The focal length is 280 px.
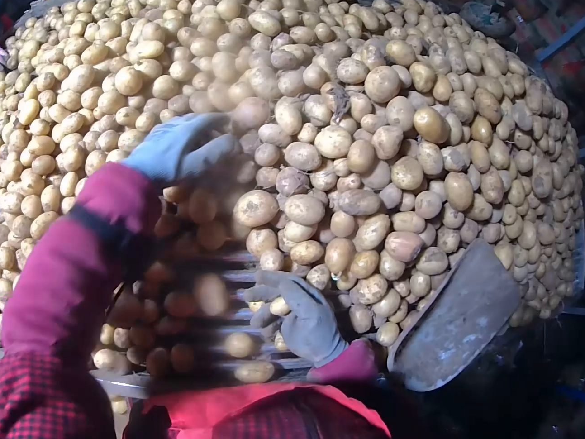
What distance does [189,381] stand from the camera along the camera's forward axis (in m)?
0.378

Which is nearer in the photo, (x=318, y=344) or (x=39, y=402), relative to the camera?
(x=39, y=402)

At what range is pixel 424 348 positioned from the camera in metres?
0.445

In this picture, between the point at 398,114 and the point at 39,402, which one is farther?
the point at 398,114

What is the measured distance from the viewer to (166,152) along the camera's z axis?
0.287m

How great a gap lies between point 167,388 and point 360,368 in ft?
0.969

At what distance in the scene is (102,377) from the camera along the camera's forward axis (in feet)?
1.026

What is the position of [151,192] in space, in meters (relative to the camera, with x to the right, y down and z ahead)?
(-0.147, -0.030, 0.266)

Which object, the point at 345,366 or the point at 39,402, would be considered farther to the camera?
the point at 345,366

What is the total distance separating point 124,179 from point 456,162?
41.0 cm

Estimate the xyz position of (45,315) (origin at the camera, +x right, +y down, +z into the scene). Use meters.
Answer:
(-0.206, 0.084, 0.158)

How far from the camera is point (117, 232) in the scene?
236 millimetres

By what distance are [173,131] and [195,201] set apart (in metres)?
0.109

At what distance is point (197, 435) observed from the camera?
152 mm

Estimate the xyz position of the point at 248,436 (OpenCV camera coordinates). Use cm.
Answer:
(-2.3, 16.0, 15.8)

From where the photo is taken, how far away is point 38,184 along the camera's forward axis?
0.314m

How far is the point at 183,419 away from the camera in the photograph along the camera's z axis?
0.592 ft

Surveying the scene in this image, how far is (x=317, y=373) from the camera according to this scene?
13.42 inches

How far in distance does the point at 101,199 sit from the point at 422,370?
21.95 inches

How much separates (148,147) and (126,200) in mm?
85

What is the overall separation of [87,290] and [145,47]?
40.0cm
